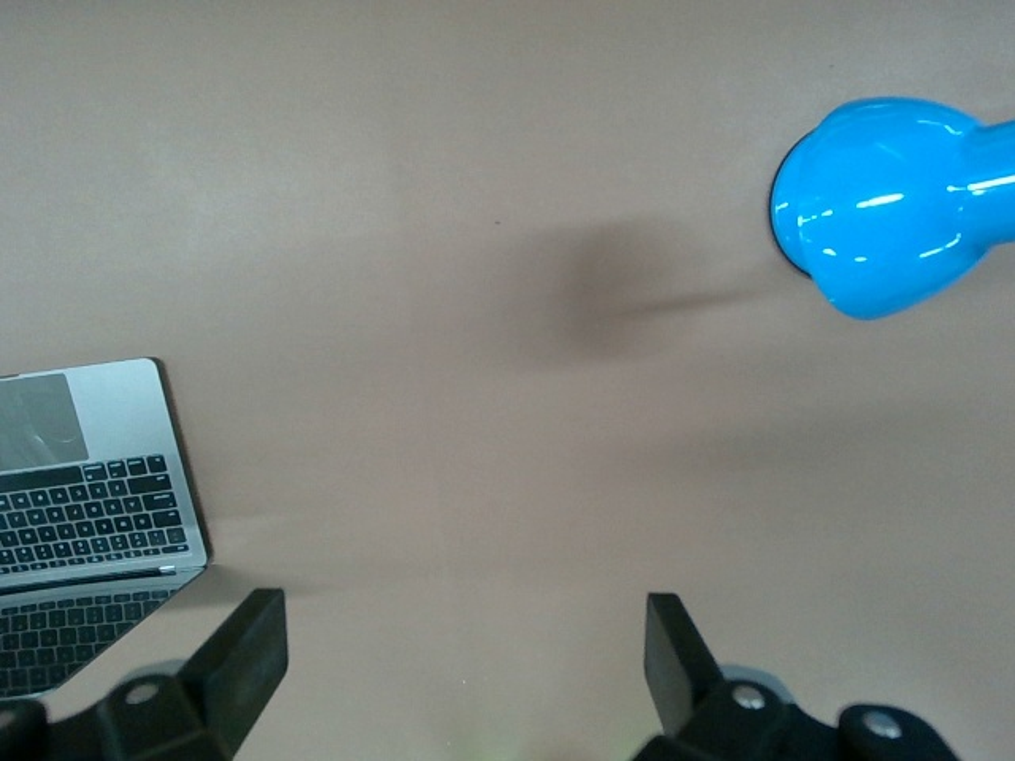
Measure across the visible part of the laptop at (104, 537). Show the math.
True size: about 24.8 cm
Edge pixels: (104, 363), (104, 647)
Size in the image = 647 - 363 = 284 px
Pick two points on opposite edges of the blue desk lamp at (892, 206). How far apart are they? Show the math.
True size: about 11.0 cm
Edge pixels: (892, 99), (892, 313)
Size in the image = 313 - 99 = 214 px
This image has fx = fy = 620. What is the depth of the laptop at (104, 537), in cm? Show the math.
Distance from the camera = focal length * true size / size in the image = 620 * 24.8 / 284 = 54.1 cm
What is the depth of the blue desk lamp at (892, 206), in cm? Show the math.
Distance from the camera = focal length * true size / size in the image = 620 * 11.0 / 214 = 31.9 cm
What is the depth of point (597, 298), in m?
0.561
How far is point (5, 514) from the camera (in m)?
0.586
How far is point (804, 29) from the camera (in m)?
0.517
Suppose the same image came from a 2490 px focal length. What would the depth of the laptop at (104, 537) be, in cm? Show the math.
Distance from the camera = focal length * true size / size in the image = 2490 * 24.8 / 284 = 217.4 cm
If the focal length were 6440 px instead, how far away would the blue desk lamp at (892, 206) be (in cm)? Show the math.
Distance from the camera = focal length * true size / size in the image = 6440 * 11.0 / 214 = 331.0 cm
